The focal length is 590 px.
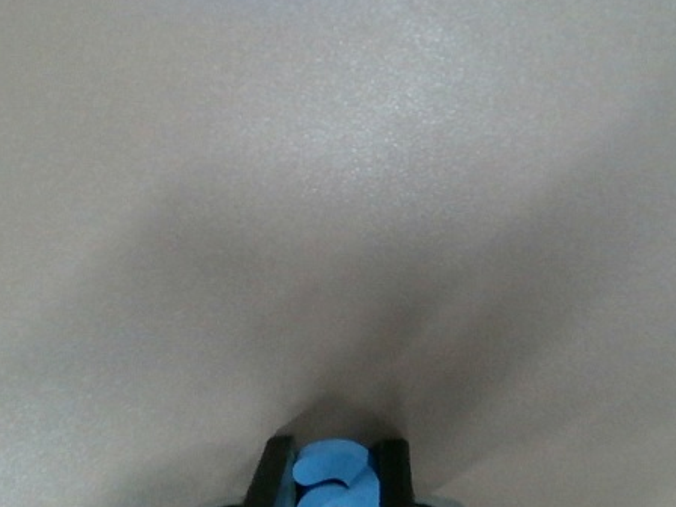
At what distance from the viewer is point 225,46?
0.147m

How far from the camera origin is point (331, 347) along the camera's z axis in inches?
6.02

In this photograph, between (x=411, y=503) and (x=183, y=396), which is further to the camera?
(x=183, y=396)

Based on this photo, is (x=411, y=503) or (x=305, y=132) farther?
(x=305, y=132)

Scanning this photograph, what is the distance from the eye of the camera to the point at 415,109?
0.146 metres

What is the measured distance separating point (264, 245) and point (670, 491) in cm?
12.7

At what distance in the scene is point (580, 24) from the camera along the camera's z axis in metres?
0.141

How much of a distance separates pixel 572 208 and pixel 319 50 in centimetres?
7.5

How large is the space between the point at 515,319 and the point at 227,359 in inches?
2.99

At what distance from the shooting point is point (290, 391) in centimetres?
15.5

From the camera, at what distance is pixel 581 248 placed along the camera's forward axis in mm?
146

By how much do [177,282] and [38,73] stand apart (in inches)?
2.47

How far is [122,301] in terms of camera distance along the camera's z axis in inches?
6.12

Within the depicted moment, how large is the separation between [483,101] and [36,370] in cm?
13.6

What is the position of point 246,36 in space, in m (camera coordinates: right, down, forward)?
(-0.023, -0.054, 0.147)

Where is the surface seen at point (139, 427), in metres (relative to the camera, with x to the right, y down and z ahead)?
(-0.053, 0.046, 0.158)

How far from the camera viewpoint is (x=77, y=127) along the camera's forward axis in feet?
0.497

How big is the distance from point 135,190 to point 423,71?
7.9 centimetres

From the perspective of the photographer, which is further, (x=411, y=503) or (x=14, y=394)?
(x=14, y=394)

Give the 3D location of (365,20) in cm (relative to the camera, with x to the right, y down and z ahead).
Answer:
(0.7, -5.8, 14.4)

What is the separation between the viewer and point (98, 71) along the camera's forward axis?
5.90 inches
